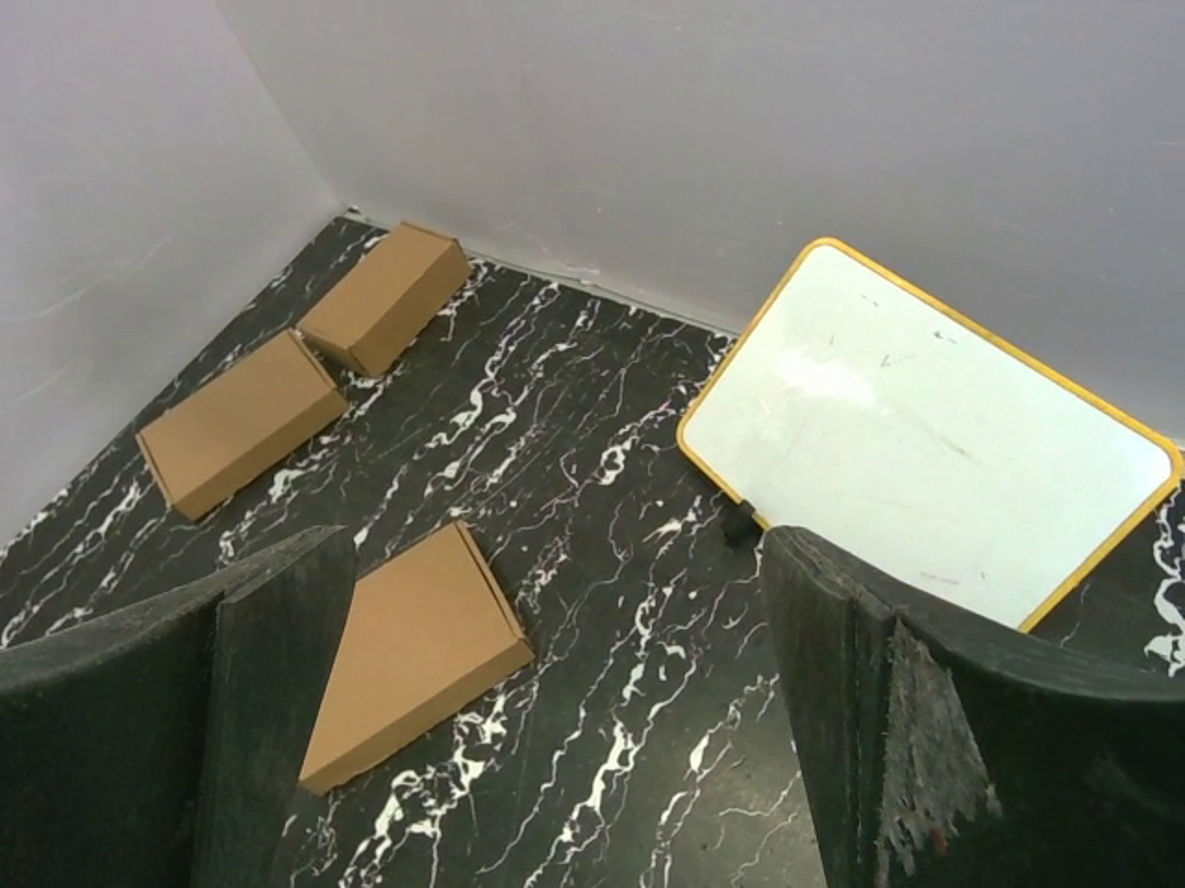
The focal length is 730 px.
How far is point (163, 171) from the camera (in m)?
0.82
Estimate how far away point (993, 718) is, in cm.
6.9
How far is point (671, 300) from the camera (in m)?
0.76
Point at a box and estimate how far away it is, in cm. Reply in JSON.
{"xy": [252, 415], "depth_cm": 77.0}
